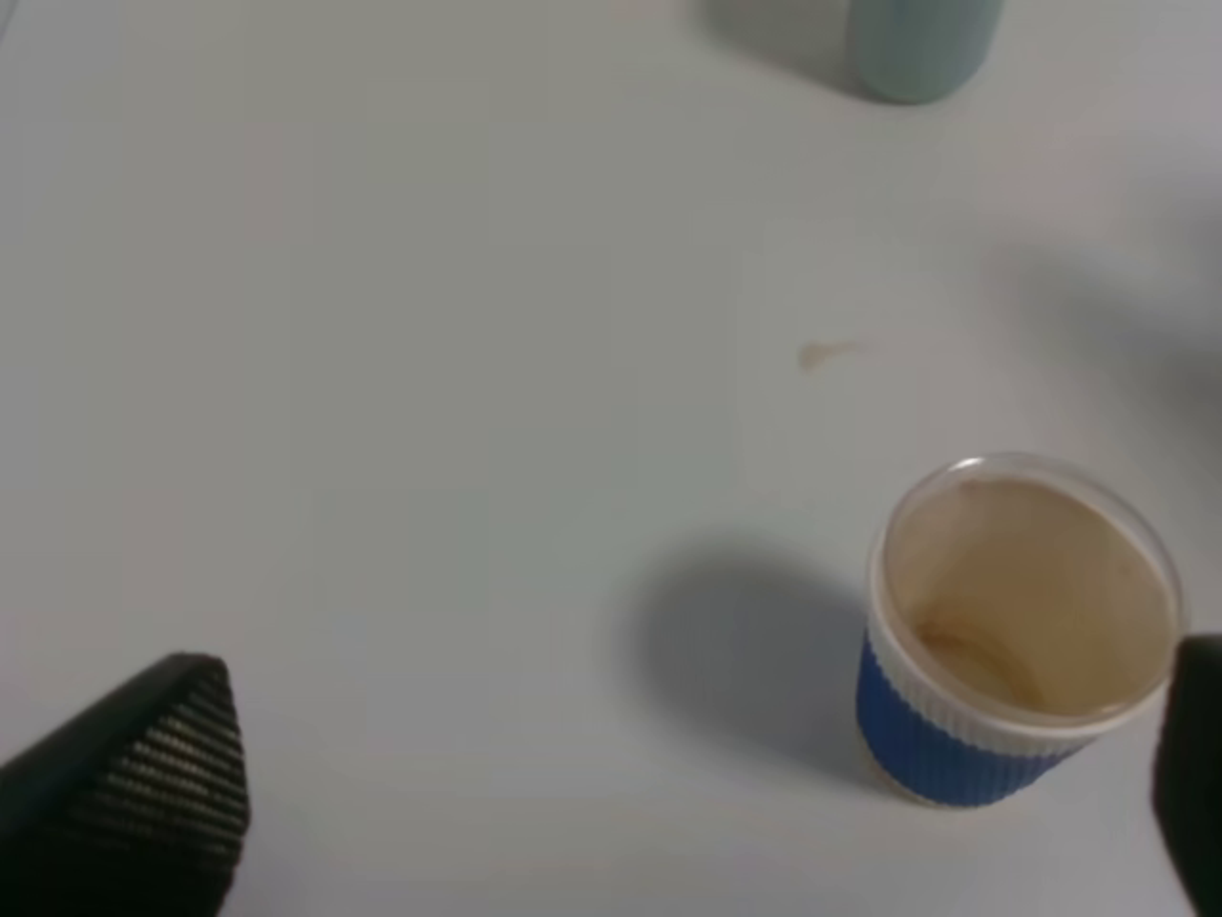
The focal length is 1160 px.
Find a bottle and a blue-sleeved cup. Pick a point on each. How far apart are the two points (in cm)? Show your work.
Bottle: at (913, 48), depth: about 46.5 cm
Blue-sleeved cup: at (1024, 631), depth: about 32.6 cm
Gap in the image plane: about 21.0 cm
Depth gap = 46.5 - 32.6 = 13.9 cm
Total distance = sqrt(gap in the image plane^2 + depth gap^2) = sqrt(21.0^2 + 13.9^2) = 25.2 cm
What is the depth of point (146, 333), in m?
0.44
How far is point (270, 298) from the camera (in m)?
0.45
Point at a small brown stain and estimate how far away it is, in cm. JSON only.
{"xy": [816, 352], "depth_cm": 42.4}
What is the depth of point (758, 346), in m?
0.43
